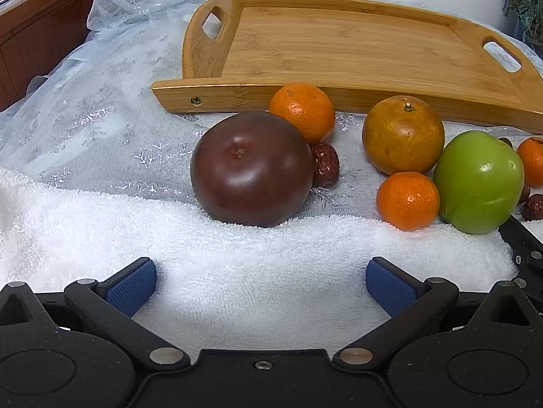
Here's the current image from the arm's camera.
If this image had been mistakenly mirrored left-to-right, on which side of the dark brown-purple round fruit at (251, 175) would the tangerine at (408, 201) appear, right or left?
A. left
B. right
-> A
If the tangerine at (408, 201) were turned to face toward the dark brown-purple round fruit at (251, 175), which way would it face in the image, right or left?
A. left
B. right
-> A
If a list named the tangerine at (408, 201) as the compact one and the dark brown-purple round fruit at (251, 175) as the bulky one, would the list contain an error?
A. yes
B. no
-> B
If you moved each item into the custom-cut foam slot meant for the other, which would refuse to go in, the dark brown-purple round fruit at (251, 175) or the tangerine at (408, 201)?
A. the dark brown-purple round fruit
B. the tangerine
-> A
